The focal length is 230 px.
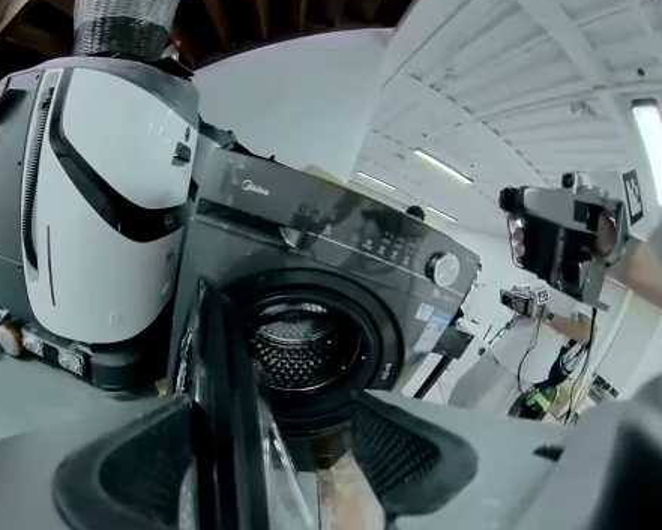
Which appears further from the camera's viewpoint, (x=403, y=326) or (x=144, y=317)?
(x=144, y=317)

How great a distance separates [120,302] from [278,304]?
1.643ft

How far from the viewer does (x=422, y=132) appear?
342.2 cm

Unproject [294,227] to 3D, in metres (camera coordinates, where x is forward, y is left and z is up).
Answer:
(0.388, 0.061, 0.066)

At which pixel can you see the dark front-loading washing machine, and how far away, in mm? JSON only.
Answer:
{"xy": [376, 257], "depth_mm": 433}

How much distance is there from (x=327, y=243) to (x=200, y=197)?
24.4cm

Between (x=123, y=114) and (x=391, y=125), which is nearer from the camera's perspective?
(x=123, y=114)

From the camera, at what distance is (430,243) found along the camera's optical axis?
45.2 cm

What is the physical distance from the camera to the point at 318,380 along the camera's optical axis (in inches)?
23.67

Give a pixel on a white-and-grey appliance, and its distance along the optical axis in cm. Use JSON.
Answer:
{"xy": [96, 215], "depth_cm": 36.8}

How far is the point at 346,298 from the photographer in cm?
44.3

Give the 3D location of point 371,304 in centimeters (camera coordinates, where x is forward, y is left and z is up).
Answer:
(45.4, -8.2, -7.7)

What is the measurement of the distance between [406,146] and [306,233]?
4442 millimetres

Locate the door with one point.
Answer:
(222, 467)

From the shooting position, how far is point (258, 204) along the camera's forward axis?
0.369 m

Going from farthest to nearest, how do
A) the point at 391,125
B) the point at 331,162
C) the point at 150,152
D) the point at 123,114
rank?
the point at 391,125 → the point at 331,162 → the point at 150,152 → the point at 123,114

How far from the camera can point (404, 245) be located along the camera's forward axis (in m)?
0.440

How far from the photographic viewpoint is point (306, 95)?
1.575m

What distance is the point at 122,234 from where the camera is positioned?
0.430 meters

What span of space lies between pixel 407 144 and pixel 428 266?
4.379 m
